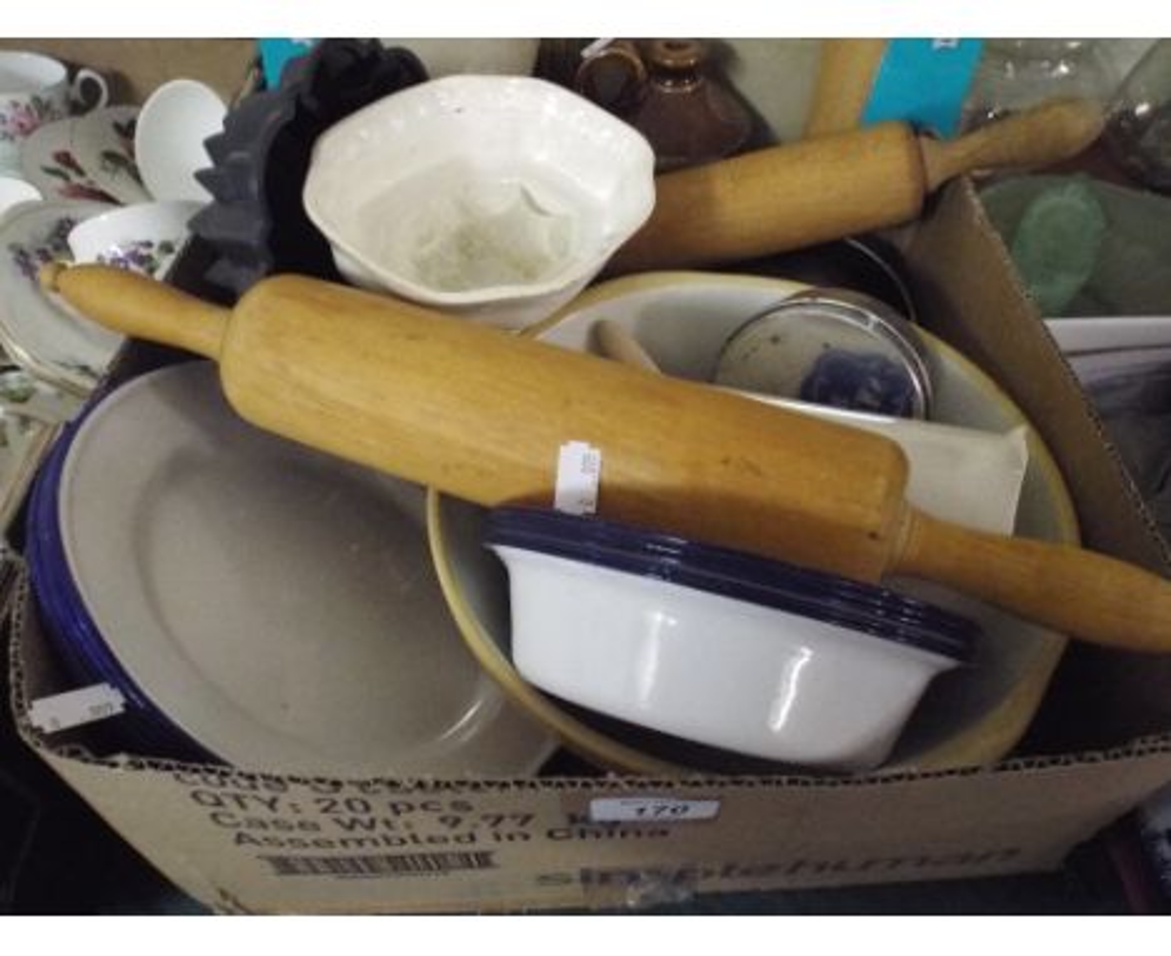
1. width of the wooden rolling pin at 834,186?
5.4 cm
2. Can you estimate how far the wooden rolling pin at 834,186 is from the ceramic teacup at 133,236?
39.7 cm
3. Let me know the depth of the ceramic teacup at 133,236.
82.0 cm
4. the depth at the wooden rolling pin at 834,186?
80.3 cm
